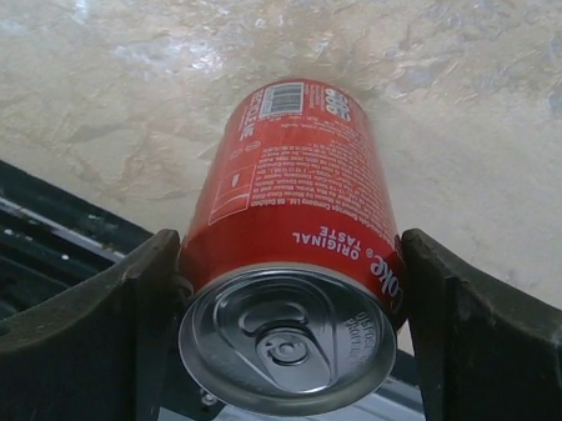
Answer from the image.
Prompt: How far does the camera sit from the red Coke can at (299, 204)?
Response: 4.9in

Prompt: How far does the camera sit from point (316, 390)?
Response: 5.3in

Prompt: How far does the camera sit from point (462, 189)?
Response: 9.5in

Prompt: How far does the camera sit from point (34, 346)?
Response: 2.6in

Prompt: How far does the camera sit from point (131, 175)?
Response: 9.9in

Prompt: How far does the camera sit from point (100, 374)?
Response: 3.4in

